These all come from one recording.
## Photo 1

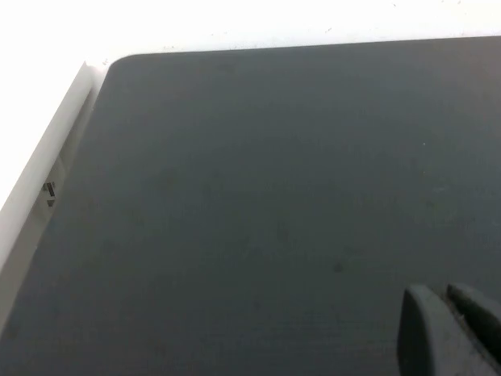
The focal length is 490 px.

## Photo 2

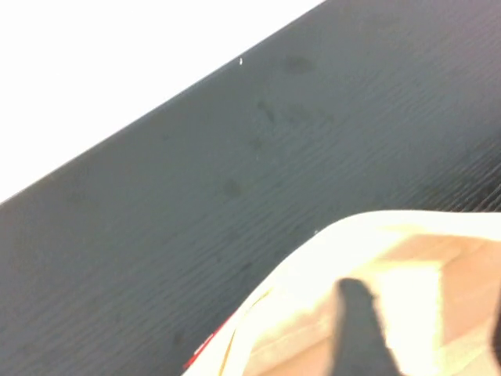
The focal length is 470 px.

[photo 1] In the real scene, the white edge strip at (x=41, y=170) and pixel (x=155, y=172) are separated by 10.9 cm, point to point.
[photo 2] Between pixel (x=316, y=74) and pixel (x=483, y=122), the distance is 12.3 cm.
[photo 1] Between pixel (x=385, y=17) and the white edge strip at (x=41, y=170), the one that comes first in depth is the white edge strip at (x=41, y=170).
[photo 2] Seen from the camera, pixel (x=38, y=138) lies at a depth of 31.3 cm.
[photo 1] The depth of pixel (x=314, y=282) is 29.8 cm.
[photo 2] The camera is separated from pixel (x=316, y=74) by 35.9 cm.
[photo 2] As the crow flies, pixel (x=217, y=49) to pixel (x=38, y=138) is 14.4 cm.
